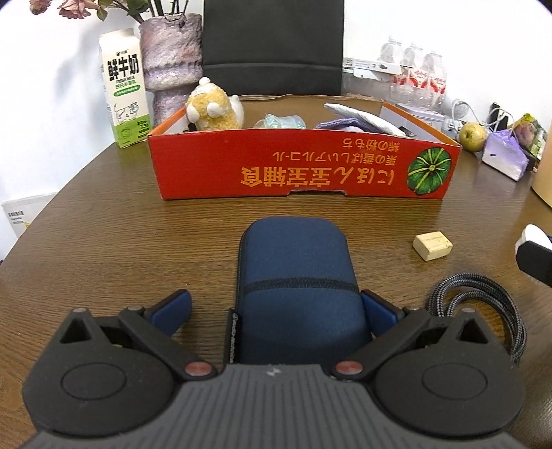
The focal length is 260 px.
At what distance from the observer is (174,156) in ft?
0.712

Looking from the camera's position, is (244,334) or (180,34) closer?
(244,334)

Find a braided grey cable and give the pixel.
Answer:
(483, 304)

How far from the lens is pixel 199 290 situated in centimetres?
16.3

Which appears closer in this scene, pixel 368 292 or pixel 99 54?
pixel 368 292

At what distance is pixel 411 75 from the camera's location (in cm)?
44.6

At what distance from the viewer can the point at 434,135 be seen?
260 mm

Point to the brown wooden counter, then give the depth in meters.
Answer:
[104,225], 0.220 meters

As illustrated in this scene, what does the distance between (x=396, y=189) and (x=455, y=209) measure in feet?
0.275

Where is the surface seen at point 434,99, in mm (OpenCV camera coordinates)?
(386, -316, 474)

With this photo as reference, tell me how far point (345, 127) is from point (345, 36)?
367 mm

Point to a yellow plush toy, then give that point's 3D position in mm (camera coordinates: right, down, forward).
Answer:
[212,107], at (-75, -148, 280)

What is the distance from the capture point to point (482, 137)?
396 mm

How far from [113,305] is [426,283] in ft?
0.743

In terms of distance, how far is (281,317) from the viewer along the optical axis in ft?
0.378

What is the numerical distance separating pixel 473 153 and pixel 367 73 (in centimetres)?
30.4

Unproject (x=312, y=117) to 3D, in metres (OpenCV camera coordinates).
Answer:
(0.065, -0.193, 0.408)

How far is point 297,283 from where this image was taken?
0.129m

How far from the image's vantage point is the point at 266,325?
113 millimetres

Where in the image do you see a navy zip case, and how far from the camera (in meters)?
[295, 276], 0.134 meters

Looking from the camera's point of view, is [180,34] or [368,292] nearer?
[368,292]

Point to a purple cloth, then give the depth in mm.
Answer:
(342, 123), 264 mm
